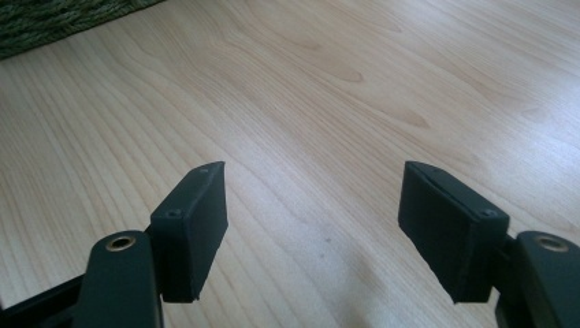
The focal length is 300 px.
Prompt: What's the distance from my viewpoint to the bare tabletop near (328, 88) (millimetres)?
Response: Looks like 189 millimetres.

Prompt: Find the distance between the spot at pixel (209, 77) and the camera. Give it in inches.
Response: It's roughly 7.6 inches from the lens.

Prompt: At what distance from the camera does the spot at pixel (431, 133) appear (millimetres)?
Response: About 171 millimetres from the camera.

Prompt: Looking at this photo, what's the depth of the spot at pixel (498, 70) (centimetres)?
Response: Its depth is about 20.1 centimetres.

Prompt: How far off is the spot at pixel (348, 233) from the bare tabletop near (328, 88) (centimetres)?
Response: 9.5 centimetres or so.

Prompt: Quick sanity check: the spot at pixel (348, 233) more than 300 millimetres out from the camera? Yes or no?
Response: No.

